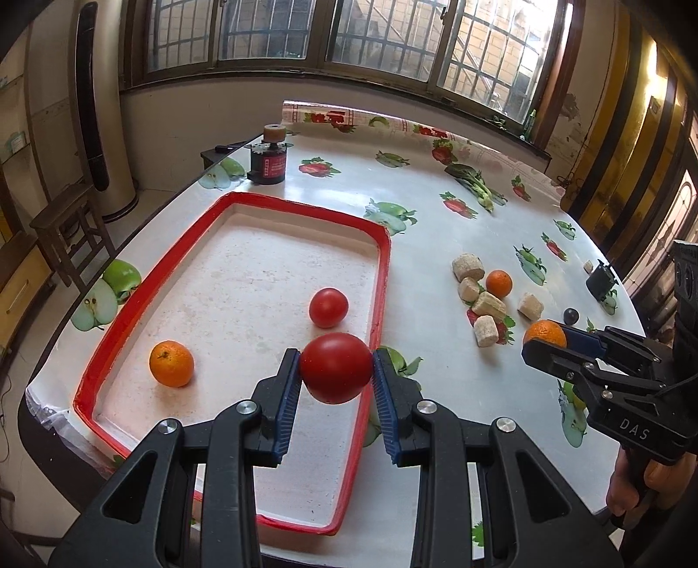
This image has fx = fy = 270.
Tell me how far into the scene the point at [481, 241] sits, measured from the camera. Approximately 38.1 cm.
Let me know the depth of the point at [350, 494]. It's about 12.1 cm away.
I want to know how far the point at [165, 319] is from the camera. The depth is 20.7 cm.
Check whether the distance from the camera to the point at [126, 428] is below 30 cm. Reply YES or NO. YES.
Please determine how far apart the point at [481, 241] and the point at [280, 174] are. About 33.6 cm, straight-line.
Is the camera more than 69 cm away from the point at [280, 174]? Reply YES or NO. NO.
